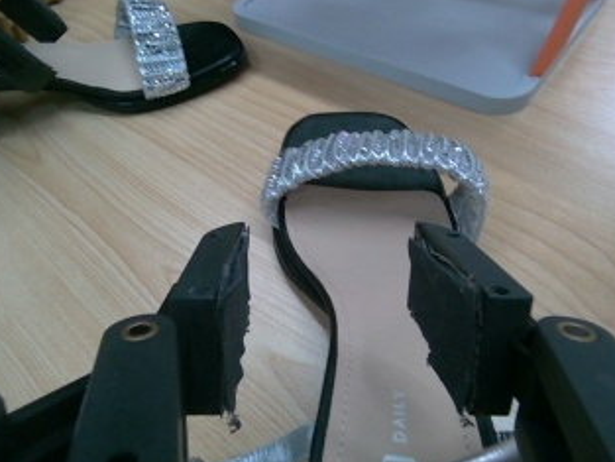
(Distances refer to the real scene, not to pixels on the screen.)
Length of the straight line joining point (279,242) and point (578,28)? No need to be exact. Answer: Roughly 10 in
Length of the straight line joining point (122,83) and point (608,177)? No need to be exact. Answer: Roughly 12 in
Length of the straight line joining point (568,69) and point (541,262)? No need to be exact. Answer: Roughly 6 in
Judge whether point (541,262) lies more than 12 in away from the camera. True or false? Answer: False
Estimate the distance between the camera and point (578,28). No need to be exact. Answer: Roughly 11 in
Point (517,256) — depth? No need to be exact. Answer: Roughly 8 in
Distance of point (568,69) from camera < 6 in? True or false? Answer: False
how far behind point (279,242), depth-wise, is point (122,83)? No need to be exact. Answer: Roughly 3 in
